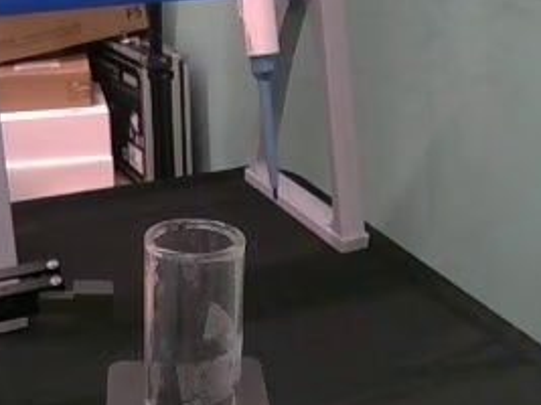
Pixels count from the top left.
Operator: What's the camera's distance to pixel x=27, y=90?
Robot: 169.7 cm.
Operator: I need to know: is pixel x=394, y=219 over 80 cm from the camera? Write 1 for yes and 0 for no.
Robot: 1
Operator: What is the depth value of pixel x=86, y=55?
Robot: 179.4 cm.
Operator: Quick one: pixel x=161, y=84 nearer the lens than pixel x=3, y=403? Write 1 for yes and 0 for no.
Robot: 0
